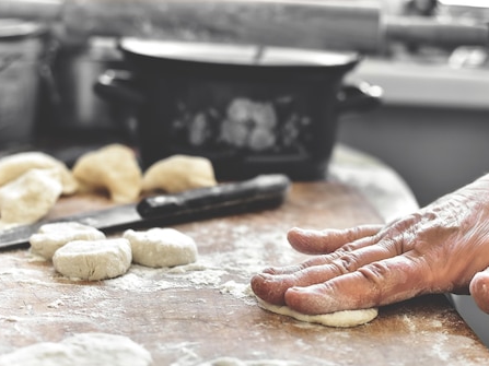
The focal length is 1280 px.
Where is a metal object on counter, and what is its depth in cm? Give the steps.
Pixel: (236, 104)
Opposite edges: (96, 89), (379, 104)
Size in the image = sqrt((379 - 96)^2 + (104 - 89)^2) = 283 px
True size ≈ 25.1 cm
Depth = focal length * true size / size in the image = 1280 * 25.1 / 283 = 113.5 cm
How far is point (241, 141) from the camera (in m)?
1.14
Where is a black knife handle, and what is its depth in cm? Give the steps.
Pixel: (218, 199)
Opposite edges: (137, 211), (290, 186)
Size in the image = sqrt((290 - 137)^2 + (211 - 186)^2) = 155 px
True size ≈ 12.7 cm
Depth = focal length * true size / size in the image = 1280 * 12.7 / 155 = 104.9 cm
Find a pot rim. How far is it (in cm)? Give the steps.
Pixel: (236, 55)
Opposite edges: (118, 46), (359, 61)
Size in the image = sqrt((359 - 118)^2 + (61 - 46)^2) = 241 px
True size ≈ 22.5 cm
Depth = focal length * true size / size in the image = 1280 * 22.5 / 241 = 119.5 cm
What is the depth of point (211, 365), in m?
0.79
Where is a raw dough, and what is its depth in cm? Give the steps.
Pixel: (325, 317)
Opposite edges: (258, 304), (373, 319)
Size in the image = sqrt((373 - 258)^2 + (319 - 304)^2) = 116 px
True size ≈ 7.6 cm
Depth = focal length * true size / size in the image = 1280 * 7.6 / 116 = 83.9 cm
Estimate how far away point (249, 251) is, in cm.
96.9
